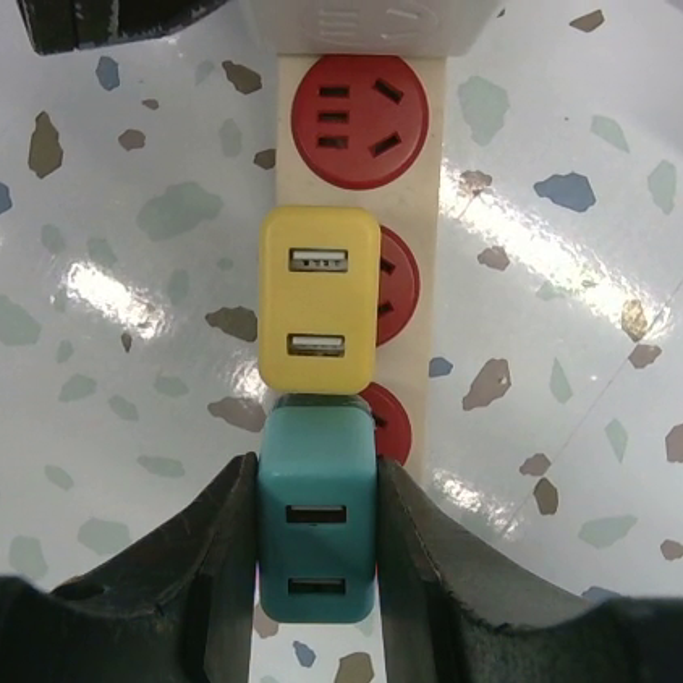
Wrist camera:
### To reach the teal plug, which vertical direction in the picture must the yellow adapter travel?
down

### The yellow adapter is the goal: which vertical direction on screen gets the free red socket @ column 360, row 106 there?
down

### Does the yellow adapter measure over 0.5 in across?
yes

